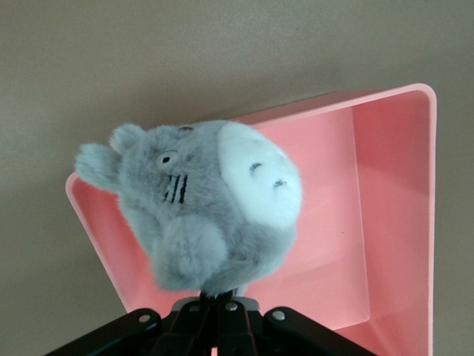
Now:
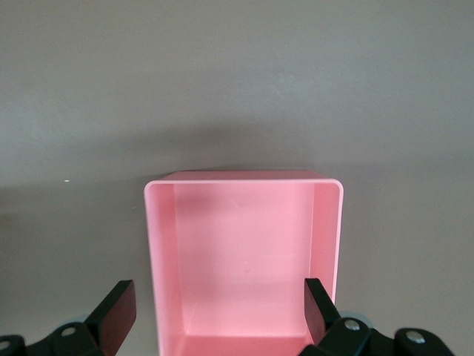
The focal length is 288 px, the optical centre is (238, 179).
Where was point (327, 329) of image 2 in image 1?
on the gripper
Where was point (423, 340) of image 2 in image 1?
on the gripper
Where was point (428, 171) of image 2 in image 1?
out of view
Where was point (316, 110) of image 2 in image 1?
out of view
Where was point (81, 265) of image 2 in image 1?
[36, 314]
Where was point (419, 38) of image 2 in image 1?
out of view
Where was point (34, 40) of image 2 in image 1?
out of view
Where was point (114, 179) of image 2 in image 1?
[36, 180]
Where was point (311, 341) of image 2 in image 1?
[380, 327]
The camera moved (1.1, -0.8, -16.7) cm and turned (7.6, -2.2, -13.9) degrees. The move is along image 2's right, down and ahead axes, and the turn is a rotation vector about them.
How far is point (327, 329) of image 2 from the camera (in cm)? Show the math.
Same point in image 1: it moves with the camera, so can't triangulate
Depth by eye ≈ 11.2 cm
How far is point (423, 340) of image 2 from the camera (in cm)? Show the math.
Same point in image 1: it moves with the camera, so can't triangulate
Depth by eye ≈ 9.2 cm
